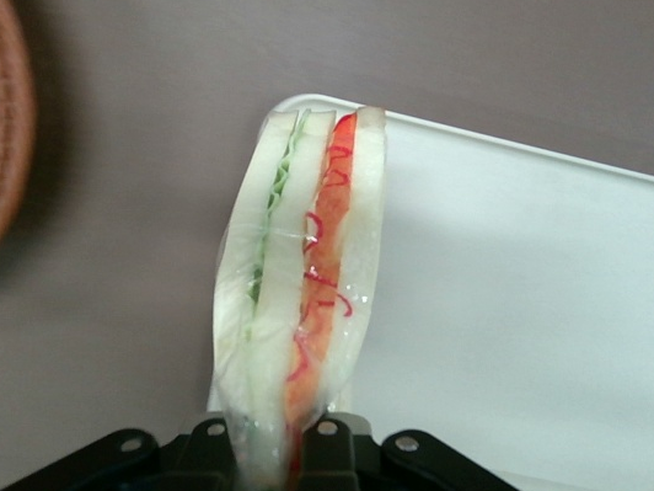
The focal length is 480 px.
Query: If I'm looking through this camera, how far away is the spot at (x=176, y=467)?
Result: 10.4 cm
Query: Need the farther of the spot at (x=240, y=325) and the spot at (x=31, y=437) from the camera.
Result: the spot at (x=31, y=437)
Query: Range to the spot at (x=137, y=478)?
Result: 10.4 cm
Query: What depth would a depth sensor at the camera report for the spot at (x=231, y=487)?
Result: 10.6 cm
